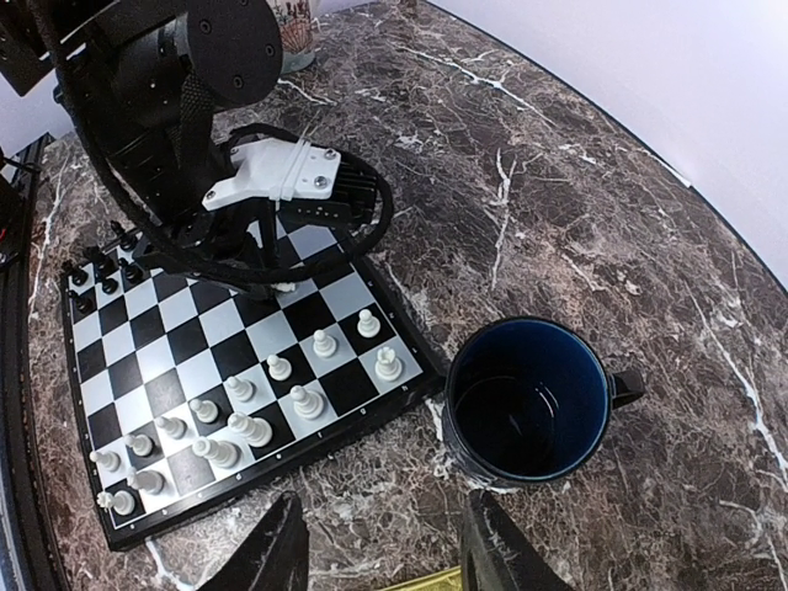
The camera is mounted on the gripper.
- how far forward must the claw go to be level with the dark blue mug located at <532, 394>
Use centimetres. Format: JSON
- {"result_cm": 15.6}
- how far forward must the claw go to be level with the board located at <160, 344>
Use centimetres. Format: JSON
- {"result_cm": 19.5}
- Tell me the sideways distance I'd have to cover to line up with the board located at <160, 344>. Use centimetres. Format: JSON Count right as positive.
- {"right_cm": -17.8}
